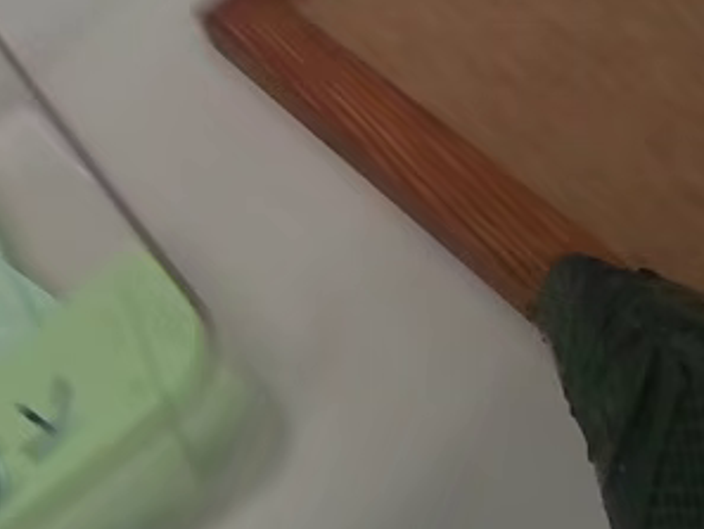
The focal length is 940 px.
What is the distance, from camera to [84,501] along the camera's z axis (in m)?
0.181

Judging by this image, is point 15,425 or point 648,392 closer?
point 648,392

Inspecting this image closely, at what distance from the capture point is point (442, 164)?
22.4cm

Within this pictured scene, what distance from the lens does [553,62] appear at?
0.760ft

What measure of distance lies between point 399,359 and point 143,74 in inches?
4.77

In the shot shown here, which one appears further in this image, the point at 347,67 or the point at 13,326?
the point at 347,67

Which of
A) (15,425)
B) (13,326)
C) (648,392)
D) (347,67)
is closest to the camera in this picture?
(648,392)

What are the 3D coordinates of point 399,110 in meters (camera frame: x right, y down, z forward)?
(0.011, -0.038, 0.234)

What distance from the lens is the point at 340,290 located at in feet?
0.715

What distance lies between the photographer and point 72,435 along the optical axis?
18.1 cm

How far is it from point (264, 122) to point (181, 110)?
0.086ft

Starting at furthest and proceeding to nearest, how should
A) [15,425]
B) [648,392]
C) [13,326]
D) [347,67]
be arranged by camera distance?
[347,67] > [13,326] > [15,425] > [648,392]

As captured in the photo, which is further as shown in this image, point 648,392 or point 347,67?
point 347,67

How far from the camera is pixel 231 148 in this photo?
246 millimetres

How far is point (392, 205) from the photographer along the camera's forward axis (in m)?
0.227

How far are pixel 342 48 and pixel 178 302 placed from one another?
0.096 metres

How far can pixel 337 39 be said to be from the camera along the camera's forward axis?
251 millimetres

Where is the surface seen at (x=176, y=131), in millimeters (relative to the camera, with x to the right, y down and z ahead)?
(-49, -37, 254)

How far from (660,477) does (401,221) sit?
0.465 ft

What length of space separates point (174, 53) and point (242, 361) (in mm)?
105

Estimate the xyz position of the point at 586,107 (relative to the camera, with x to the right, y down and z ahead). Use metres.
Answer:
(0.053, -0.037, 0.224)

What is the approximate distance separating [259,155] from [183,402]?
8.3 cm

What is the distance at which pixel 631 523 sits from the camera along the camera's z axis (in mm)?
91
